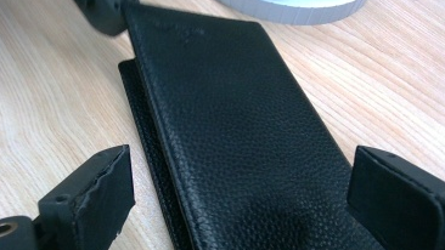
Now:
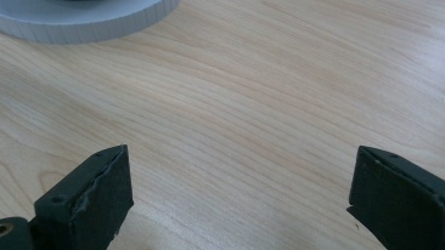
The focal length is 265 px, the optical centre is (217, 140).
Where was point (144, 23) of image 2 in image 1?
[337, 16]
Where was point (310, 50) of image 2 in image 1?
out of view
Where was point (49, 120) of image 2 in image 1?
hidden
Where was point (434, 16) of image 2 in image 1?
out of view
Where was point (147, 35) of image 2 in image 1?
[338, 29]
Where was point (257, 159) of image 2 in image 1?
hidden
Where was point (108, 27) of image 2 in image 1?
[309, 14]
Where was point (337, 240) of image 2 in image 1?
out of view
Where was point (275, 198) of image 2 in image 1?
out of view
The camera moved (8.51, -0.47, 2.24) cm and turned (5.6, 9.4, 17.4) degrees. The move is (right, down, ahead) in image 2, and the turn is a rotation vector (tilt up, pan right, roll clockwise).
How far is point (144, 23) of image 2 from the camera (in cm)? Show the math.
Same point in image 1: (337, 16)
Lens distortion: small
With the camera's turn undone = (337, 16) rotated by (-5.6, -9.4, -17.4) degrees = (250, 30)
Shift in x = 250 - 144 = 106 px
Pixels from centre = 250 - 217 = 33 px
Depth = (focal length × move right - pixels from centre × move ahead) / shift = (265 × 8.51 - 33 × 2.24) / 106 = (2255.15 - 73.92) / 106 = 2181.23 / 106 = 20.6 cm
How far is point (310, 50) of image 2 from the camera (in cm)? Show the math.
Same point in image 1: out of view, so can't triangulate
Depth by eye ≈ 20.3 cm
